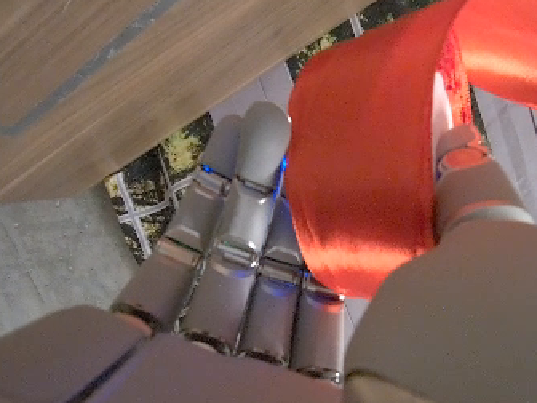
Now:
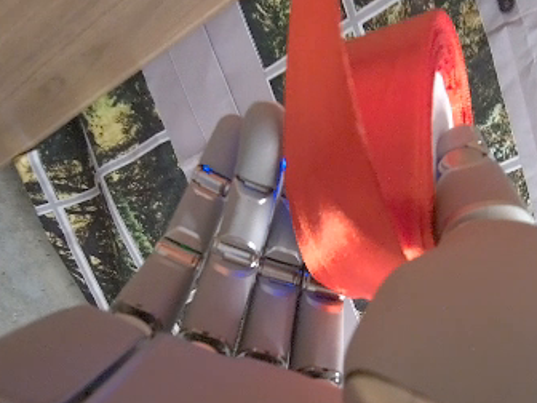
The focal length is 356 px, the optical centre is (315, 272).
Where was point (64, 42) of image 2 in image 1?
[165, 96]
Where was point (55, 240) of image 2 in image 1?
[131, 243]
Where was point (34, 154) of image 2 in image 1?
[119, 175]
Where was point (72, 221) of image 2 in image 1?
[145, 228]
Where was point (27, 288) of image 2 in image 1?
[108, 282]
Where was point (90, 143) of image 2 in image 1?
[165, 166]
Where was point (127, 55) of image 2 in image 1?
[201, 102]
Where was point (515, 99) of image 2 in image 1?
[495, 132]
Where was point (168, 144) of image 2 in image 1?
hidden
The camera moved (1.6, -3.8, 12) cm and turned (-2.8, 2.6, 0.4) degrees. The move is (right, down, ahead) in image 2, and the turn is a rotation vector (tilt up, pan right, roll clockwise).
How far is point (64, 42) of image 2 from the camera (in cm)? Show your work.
Same point in image 1: (165, 96)
Lens distortion: small, but non-square pixels can throw off triangulation
Depth by eye: about 34.6 cm
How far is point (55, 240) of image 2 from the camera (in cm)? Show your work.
Same point in image 1: (131, 243)
Lens distortion: small
With the camera's turn undone = (131, 243) rotated by (2.8, -2.6, -0.4) degrees = (109, 226)
Disparity in x = 109 - 55 = 54 px
Pixels from centre = 109 - 315 = -206 px
Depth = (focal length * move right - pixels from centre * move ahead) / disparity = (356 * 1.6 - (-206) * 12) / 54 = (569.6 - (-2472)) / 54 = 3041.6 / 54 = 56.3 cm
